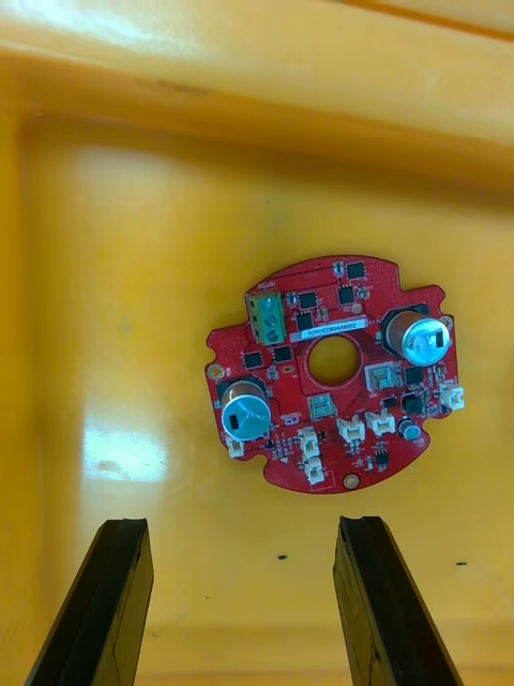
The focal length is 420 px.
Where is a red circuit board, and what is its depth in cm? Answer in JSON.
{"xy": [288, 391], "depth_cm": 15.5}
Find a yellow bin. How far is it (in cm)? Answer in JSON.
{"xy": [138, 187], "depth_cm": 13.0}
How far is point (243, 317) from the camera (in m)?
0.150
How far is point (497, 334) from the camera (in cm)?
16.2
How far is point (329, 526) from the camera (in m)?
0.194
